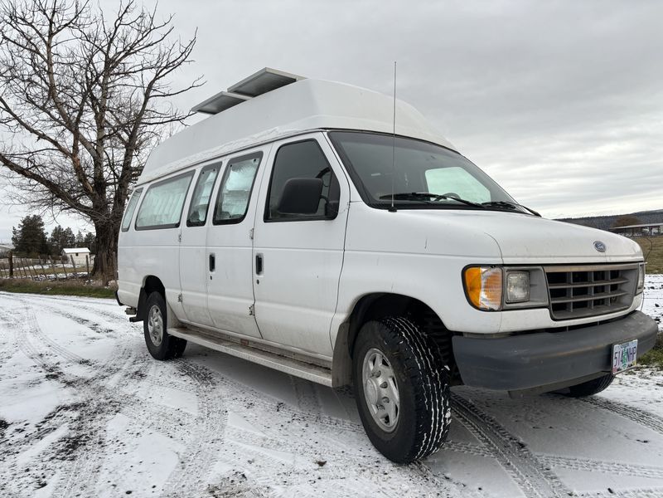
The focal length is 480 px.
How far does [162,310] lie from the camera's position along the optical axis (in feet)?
19.0

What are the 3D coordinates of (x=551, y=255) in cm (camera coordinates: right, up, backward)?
(121, -3, -267)

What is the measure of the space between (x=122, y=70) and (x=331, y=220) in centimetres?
2277

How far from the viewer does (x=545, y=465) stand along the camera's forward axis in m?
2.94

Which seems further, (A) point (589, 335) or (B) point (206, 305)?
(B) point (206, 305)

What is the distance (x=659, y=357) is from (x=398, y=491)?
3.76 m

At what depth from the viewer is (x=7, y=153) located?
2095 centimetres

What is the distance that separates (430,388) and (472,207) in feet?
4.29

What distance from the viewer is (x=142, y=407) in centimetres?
421

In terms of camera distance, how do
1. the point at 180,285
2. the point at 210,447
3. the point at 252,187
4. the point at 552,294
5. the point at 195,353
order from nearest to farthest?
the point at 552,294 < the point at 210,447 < the point at 252,187 < the point at 180,285 < the point at 195,353

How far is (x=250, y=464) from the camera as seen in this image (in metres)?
3.04

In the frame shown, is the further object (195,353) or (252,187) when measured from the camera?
(195,353)

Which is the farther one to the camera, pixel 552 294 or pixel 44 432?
pixel 44 432

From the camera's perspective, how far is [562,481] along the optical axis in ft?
8.96

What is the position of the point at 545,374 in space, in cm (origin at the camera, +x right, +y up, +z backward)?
(112, -66, -254)

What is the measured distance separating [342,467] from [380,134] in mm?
2523

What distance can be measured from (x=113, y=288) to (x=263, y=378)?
12556 millimetres

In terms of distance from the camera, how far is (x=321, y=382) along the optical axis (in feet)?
11.1

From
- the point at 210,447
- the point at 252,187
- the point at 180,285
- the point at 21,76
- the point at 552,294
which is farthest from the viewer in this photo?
the point at 21,76

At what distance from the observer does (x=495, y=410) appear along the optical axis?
387 cm

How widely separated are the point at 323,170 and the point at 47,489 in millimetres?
2647

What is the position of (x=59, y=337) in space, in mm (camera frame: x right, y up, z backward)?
(-4320, -1400, -7695)

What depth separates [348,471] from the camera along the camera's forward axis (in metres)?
2.93
